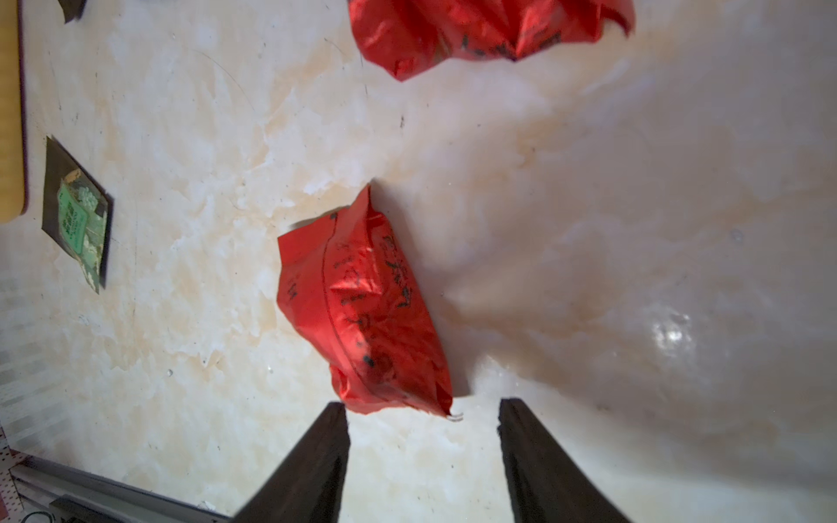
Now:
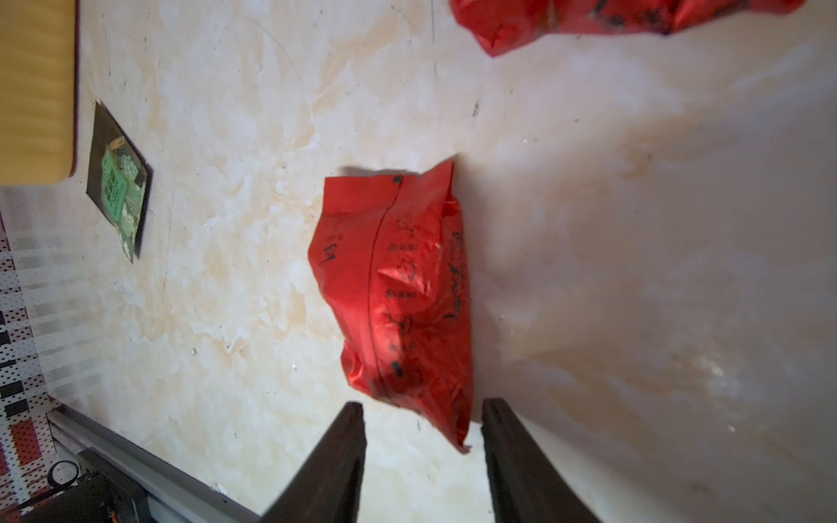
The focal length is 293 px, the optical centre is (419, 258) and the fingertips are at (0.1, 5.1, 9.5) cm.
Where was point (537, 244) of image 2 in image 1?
[462, 228]
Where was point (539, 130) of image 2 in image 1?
[452, 135]
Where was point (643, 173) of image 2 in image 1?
[531, 162]
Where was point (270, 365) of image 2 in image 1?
[247, 372]
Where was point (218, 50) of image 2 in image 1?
[171, 82]
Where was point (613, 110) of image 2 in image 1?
[504, 116]
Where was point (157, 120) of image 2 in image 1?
[114, 150]
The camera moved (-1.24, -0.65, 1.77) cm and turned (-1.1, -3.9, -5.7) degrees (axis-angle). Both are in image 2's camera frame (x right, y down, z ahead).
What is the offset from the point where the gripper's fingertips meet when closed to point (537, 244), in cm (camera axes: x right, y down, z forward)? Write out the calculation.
Match in image 1: (462, 228)
Lens distortion: small
With the camera's turn undone = (462, 228) rotated by (1.1, 3.9, 5.7) degrees = (486, 227)
Parallax in x = 486 - 537 = -51 px
Pixels from centre = 486 - 419 = 67 px
Depth = (focal length * move right - pixels from centre * move ahead) / parallax = (293 * (-1.24) - 67 * 1.77) / (-51) = (-363.32 - 118.59) / (-51) = -481.91 / (-51) = 9.4 cm
Right of the camera = (x - centre x) * depth / focal length = (537 - 419) * 9.4 / 293 = 3.8 cm
Down from the camera = (y - centre y) * depth / focal length = (244 - 258) * 9.4 / 293 = -0.4 cm
Offset = (right, down, depth) - fingertips = (3.8, -0.4, 9.4) - (0.1, 5.1, 9.5) = (3.7, -5.5, -0.1) cm
Between the fingers? no
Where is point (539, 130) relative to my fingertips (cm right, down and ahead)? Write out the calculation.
Match in image 1: (452, 135)
Lens distortion: small
With the camera's turn undone = (452, 135) rotated by (1.1, 3.9, 5.7) degrees = (485, 132)
Parallax in x = 485 - 539 = -54 px
Pixels from centre = 485 - 419 = 66 px
Depth = (focal length * move right - pixels from centre * move ahead) / parallax = (293 * (-1.24) - 66 * 1.77) / (-54) = (-363.32 - 116.82) / (-54) = -480.14 / (-54) = 8.9 cm
Right of the camera: about 3.6 cm
Down from the camera: about -3.6 cm
Offset = (right, down, depth) - fingertips = (3.6, -3.6, 8.9) - (0.1, 5.1, 9.5) = (3.5, -8.7, -0.6) cm
Between the fingers? no
